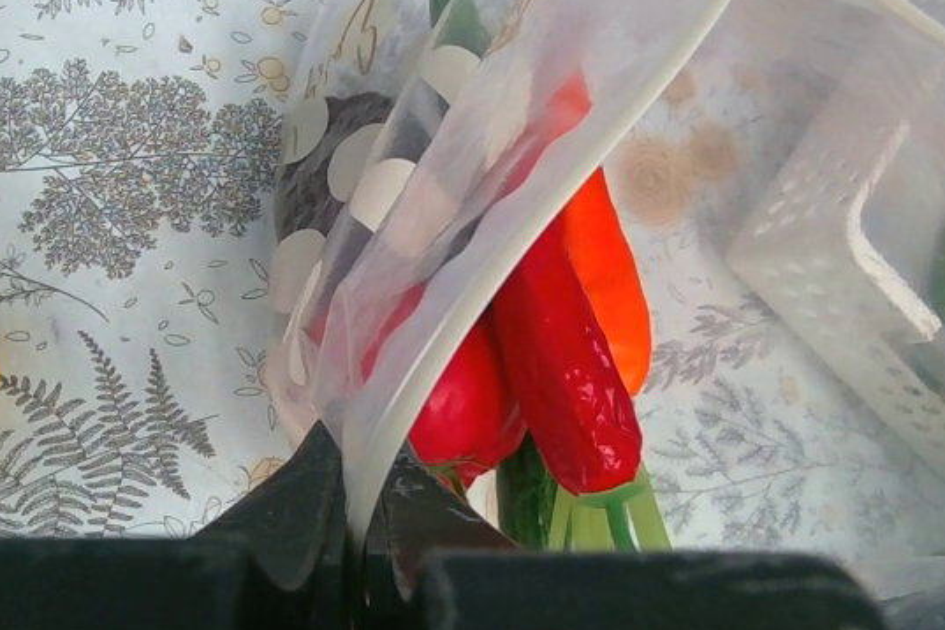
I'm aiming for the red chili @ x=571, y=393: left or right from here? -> Right.
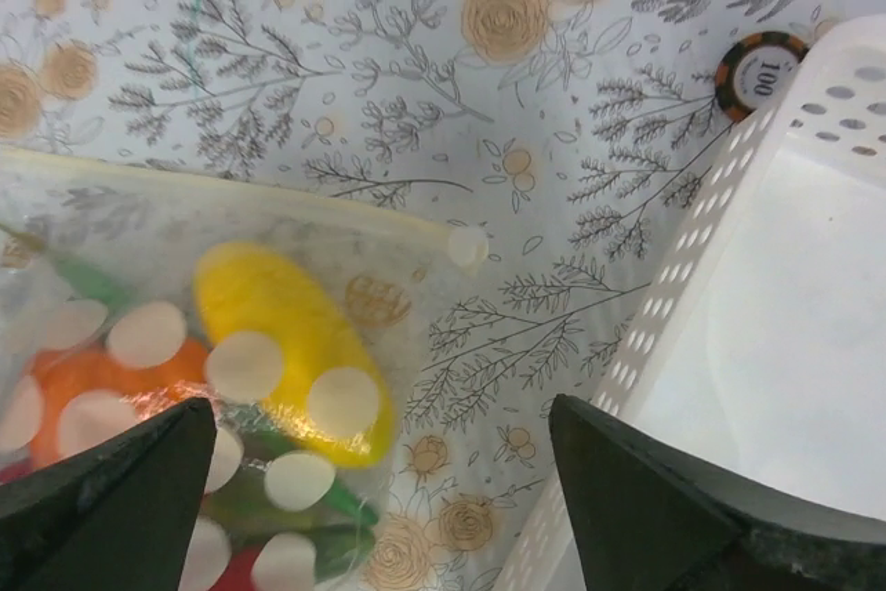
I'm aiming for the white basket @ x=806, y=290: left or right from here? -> Right.
